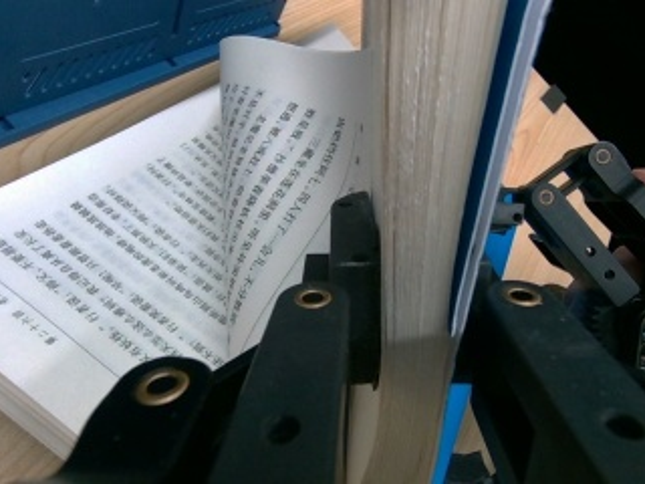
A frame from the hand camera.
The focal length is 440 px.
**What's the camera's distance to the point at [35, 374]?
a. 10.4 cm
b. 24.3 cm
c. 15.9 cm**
c

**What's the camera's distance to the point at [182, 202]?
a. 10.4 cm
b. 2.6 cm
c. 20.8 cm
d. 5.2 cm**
c

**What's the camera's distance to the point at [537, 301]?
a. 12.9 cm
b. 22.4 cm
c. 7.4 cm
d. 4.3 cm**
c

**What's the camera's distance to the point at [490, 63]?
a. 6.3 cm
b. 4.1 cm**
a

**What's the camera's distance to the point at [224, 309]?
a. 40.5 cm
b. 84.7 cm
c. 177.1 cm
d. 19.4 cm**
d

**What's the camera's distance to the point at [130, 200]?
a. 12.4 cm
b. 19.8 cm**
b

